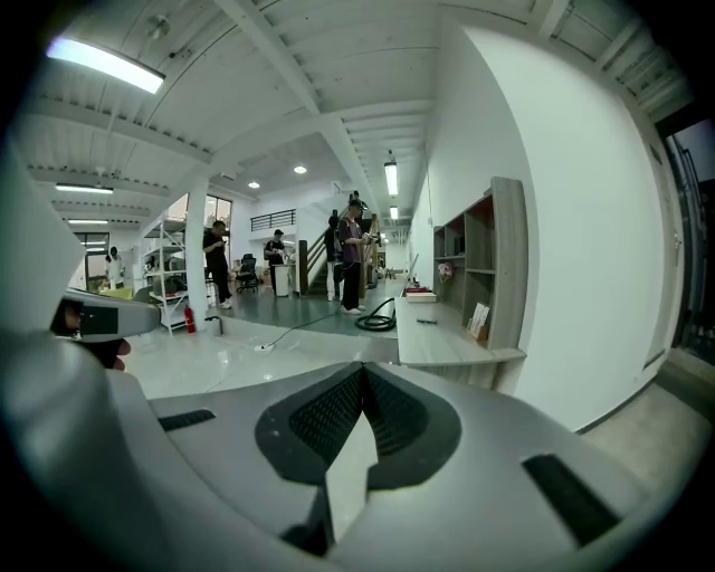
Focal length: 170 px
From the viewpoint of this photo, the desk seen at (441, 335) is 0.7 m away.
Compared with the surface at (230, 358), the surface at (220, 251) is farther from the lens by 0.7 m.
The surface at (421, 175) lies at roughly 2.7 m from the camera.
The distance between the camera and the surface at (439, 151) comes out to 1.4 m.
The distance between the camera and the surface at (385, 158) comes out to 2.6 m.
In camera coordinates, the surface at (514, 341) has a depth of 0.5 m.
